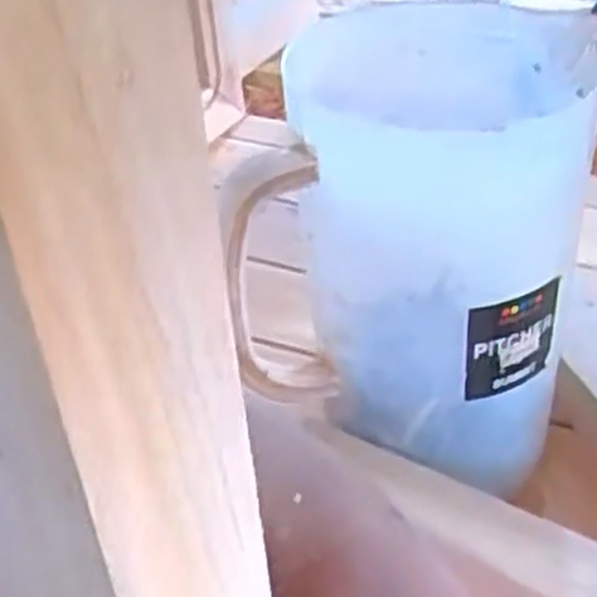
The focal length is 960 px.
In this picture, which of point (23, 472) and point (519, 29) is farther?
point (519, 29)

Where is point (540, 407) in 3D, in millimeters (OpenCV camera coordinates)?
(113, 51, 441)

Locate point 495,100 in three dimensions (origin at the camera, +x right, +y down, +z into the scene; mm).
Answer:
(95, -96, 462)

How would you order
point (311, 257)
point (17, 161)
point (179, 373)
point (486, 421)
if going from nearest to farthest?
point (17, 161)
point (179, 373)
point (486, 421)
point (311, 257)

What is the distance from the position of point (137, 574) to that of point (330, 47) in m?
0.317

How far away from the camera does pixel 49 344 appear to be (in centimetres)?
15.4

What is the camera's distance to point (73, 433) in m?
0.164

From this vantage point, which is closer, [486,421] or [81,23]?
[81,23]

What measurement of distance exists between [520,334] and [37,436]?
276 millimetres

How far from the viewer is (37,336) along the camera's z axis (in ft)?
0.498

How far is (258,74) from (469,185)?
49.2 cm

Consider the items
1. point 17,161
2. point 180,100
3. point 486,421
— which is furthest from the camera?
point 486,421

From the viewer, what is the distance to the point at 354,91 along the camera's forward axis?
467mm

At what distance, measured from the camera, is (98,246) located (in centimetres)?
15.7

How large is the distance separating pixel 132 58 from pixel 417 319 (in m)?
0.381

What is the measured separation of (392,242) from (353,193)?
36mm

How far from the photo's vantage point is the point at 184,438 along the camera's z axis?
0.199 meters

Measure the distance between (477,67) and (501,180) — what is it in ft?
0.198

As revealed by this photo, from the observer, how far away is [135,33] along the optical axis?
0.156m

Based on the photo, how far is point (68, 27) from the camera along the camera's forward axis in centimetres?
14.7

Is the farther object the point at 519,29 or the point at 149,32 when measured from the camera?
the point at 519,29

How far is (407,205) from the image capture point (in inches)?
19.71

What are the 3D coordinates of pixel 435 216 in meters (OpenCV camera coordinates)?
(0.072, -0.043, 0.504)
